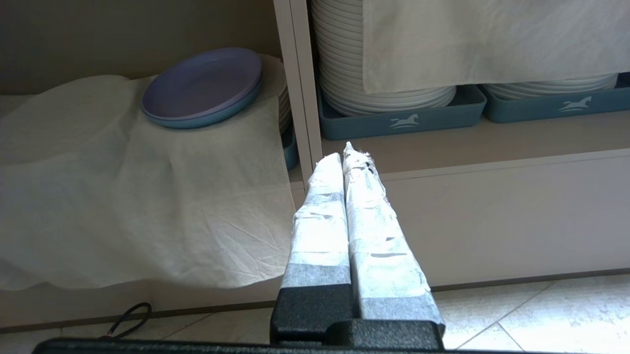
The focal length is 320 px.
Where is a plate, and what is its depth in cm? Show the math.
Position in the image: (208, 82)
Endpoints: (143, 111), (261, 68)
Size in pixels = √((261 - 143)² + (111 - 68)²) = 126 px
Real size ≈ 18.4 cm
Distance from the camera = focal length × real size / size in pixels = 320 × 18.4 / 126 = 46.7 cm
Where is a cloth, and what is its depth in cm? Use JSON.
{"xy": [440, 42], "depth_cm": 41.5}
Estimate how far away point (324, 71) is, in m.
0.482
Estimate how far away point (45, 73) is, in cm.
65.5
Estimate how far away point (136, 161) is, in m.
0.446
